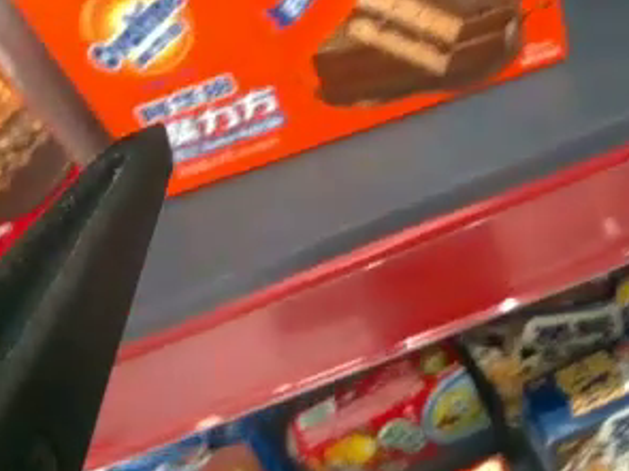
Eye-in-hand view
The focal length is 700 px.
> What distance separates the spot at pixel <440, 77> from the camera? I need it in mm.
approximately 262 mm
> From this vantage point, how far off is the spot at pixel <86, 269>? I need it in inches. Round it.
approximately 4 in
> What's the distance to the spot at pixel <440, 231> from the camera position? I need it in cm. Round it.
approximately 23 cm
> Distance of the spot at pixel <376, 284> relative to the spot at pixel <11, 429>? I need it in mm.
approximately 169 mm
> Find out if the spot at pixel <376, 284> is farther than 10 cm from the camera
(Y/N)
Y
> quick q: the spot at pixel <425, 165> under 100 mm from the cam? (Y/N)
N
